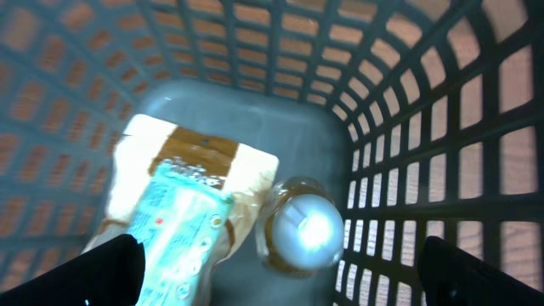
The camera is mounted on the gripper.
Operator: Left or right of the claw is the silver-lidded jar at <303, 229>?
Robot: right
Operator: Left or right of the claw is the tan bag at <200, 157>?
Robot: left
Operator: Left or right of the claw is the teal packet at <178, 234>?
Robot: left
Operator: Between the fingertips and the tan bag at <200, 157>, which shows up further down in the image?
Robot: the fingertips
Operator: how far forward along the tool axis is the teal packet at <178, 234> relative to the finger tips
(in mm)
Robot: 102 mm
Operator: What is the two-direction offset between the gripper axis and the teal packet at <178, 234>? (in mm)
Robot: left 77 mm / down 86 mm
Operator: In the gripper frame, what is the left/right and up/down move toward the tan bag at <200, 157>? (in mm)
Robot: left 70 mm / down 50 mm
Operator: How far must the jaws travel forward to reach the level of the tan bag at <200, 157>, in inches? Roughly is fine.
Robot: 7 in
